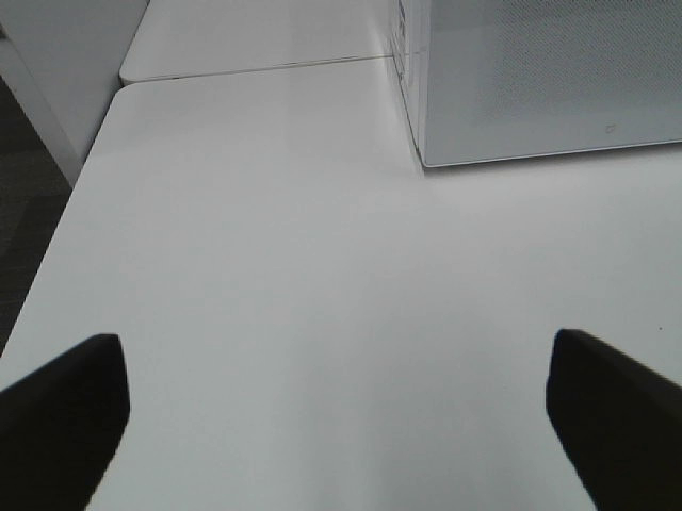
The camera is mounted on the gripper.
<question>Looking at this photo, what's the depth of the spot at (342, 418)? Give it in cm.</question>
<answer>37.2 centimeters</answer>
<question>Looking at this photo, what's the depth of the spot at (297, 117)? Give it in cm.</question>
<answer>62.4 centimeters</answer>
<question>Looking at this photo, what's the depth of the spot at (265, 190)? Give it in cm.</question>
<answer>54.2 centimeters</answer>
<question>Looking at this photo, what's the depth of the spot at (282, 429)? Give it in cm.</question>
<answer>37.0 centimeters</answer>
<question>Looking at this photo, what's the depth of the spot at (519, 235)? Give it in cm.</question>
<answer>47.4 centimeters</answer>
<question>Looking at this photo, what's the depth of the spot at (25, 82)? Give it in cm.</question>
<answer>52.5 centimeters</answer>
